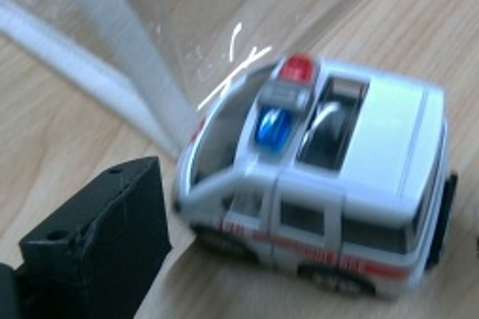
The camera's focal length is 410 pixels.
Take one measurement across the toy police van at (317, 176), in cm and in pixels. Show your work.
Physical size ≈ 4.7 cm
Opposite edges: (294, 272), (345, 65)
Apparent size = √((345 - 294)² + (272 - 65)²) = 213 px
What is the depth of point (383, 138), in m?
0.076
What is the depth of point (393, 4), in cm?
14.0
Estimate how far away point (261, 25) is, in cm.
14.0
